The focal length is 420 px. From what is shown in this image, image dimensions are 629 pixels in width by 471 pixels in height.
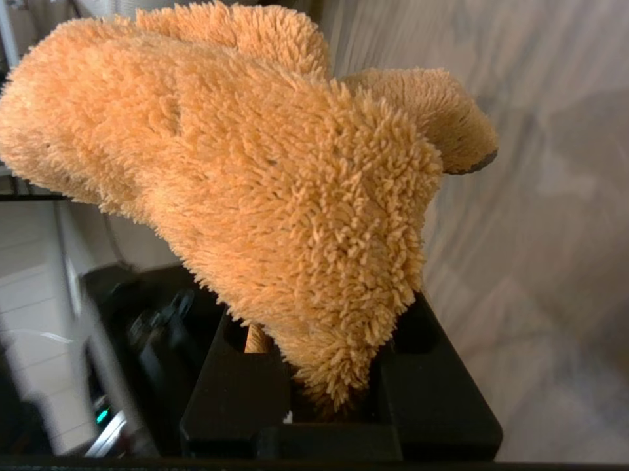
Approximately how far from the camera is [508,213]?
0.291m

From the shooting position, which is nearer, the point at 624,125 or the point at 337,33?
the point at 624,125

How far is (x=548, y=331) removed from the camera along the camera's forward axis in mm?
292

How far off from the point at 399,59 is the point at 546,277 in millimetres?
184

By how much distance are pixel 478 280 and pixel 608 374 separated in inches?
3.68

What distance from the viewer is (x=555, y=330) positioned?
289 mm

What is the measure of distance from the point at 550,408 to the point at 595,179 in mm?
163

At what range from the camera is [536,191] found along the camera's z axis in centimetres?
27.3

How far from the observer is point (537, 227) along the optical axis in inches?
11.01

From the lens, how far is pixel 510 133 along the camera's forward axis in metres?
0.275

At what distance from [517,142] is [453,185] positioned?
5.4cm

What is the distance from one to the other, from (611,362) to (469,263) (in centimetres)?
10.2

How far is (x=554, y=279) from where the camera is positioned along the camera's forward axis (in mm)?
280

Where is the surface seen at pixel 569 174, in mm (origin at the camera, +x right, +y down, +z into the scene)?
(148, -36, 258)

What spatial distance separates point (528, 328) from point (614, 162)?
0.401 feet

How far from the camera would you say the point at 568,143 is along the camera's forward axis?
253 millimetres

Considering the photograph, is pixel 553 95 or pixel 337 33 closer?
pixel 553 95

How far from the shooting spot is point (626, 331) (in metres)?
0.258

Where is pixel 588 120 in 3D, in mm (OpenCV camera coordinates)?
(150, -64, 243)

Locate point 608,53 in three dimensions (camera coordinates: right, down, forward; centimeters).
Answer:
(15.1, -9.4, 22.9)
